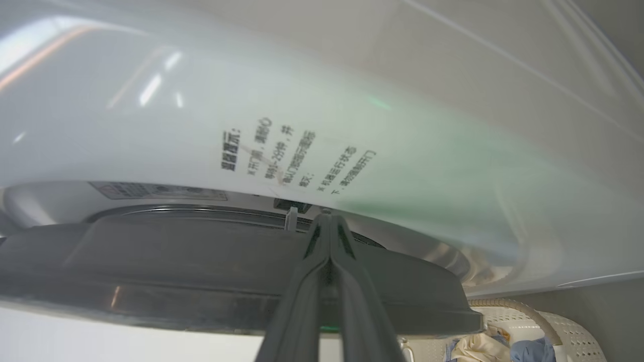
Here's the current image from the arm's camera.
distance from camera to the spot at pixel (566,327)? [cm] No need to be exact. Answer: Depth: 28 centimetres.
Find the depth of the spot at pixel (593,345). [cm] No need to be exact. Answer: Depth: 26 centimetres.
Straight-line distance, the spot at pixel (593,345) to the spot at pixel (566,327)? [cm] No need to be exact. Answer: I get 3 centimetres.
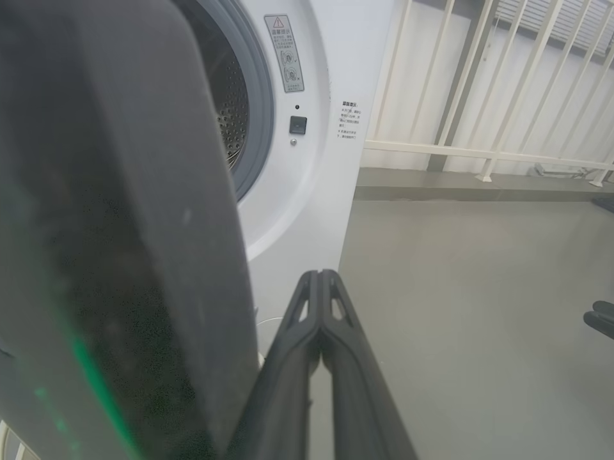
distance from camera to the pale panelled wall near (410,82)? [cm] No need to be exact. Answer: Depth: 132 centimetres.
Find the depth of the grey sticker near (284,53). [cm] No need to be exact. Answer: Depth: 35 centimetres.
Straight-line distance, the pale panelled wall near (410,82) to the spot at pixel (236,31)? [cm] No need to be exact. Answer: I get 119 centimetres.
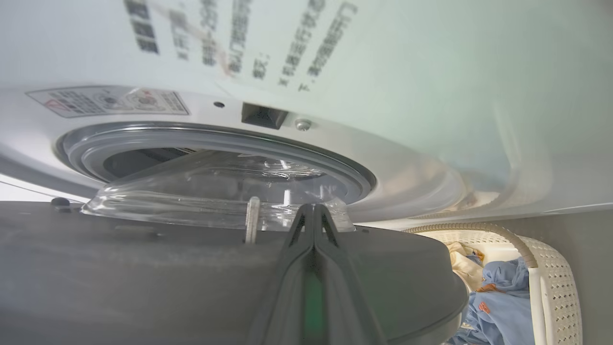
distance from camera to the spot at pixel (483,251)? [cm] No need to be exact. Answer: Depth: 43 centimetres.
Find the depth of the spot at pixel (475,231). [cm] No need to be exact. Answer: Depth: 36 centimetres.
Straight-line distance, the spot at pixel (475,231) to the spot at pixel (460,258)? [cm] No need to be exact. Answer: I get 12 centimetres.
